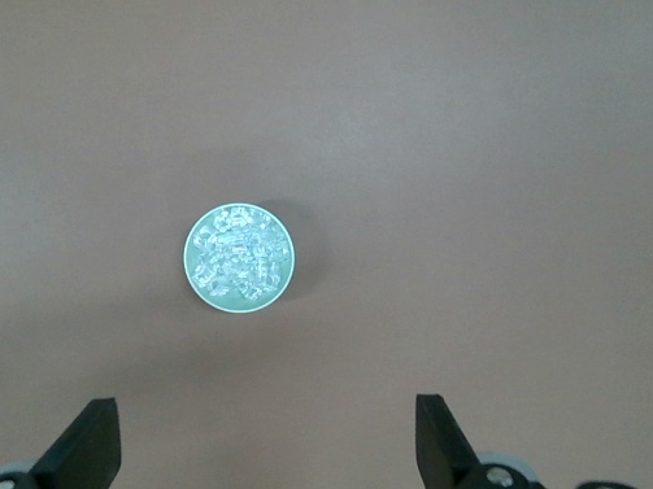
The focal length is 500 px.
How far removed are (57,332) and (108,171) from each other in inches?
8.93

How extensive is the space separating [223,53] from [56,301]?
39.5cm

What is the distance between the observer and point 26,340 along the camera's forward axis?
2.152 feet

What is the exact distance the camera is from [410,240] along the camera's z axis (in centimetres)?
66.9

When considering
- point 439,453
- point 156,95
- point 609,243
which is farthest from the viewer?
point 609,243

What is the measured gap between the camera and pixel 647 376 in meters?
0.706

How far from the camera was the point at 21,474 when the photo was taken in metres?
0.108

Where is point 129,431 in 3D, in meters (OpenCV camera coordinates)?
(-0.268, 0.254, 0.677)

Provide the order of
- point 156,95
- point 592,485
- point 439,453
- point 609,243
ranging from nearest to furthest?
point 592,485, point 439,453, point 156,95, point 609,243

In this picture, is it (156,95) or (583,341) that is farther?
(583,341)

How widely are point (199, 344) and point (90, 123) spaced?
0.323 m

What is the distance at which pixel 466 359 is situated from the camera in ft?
2.266

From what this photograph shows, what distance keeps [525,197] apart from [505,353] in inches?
8.27

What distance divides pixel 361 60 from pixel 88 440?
597 mm

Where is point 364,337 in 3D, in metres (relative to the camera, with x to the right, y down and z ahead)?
(0.049, 0.124, 0.680)

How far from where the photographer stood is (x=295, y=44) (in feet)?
2.075

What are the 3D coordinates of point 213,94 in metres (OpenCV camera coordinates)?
(-0.146, -0.195, 0.634)

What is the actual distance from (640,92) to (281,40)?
47.3 centimetres

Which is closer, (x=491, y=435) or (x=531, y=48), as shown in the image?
(x=531, y=48)

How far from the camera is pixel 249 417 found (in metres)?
0.684

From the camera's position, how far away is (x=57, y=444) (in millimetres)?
121

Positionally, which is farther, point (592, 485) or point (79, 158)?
point (79, 158)

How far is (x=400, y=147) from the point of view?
25.75 inches
